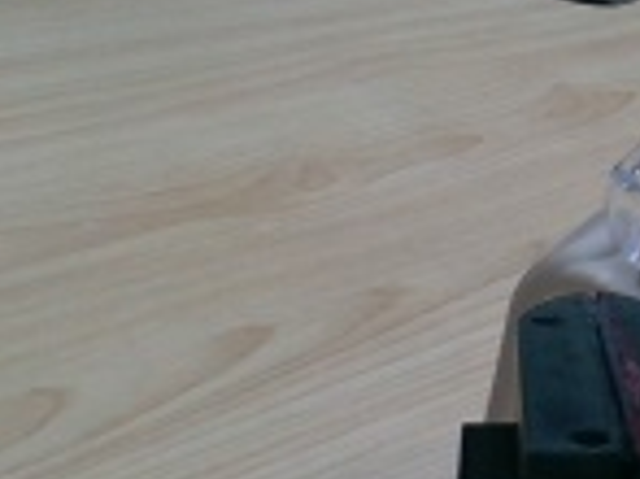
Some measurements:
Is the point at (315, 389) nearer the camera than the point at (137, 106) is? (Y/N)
Y.

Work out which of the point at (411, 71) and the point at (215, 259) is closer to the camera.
The point at (215, 259).

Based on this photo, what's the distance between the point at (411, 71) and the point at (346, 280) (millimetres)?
119 mm.

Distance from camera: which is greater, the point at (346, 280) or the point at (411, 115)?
The point at (411, 115).

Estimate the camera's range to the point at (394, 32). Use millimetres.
373 mm.

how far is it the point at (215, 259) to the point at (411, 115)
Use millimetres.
95 mm.

